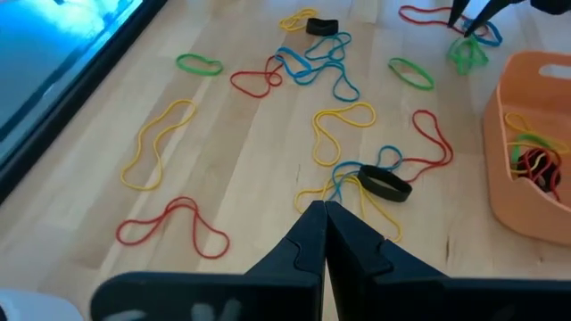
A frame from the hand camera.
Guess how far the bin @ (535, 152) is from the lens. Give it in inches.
12.3 in
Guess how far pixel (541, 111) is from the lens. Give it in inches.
14.4 in
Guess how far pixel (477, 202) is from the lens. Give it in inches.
12.3 in
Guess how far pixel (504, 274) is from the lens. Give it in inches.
10.7 in
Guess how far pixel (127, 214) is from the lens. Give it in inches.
12.3 in
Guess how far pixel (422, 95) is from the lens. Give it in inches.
15.6 in
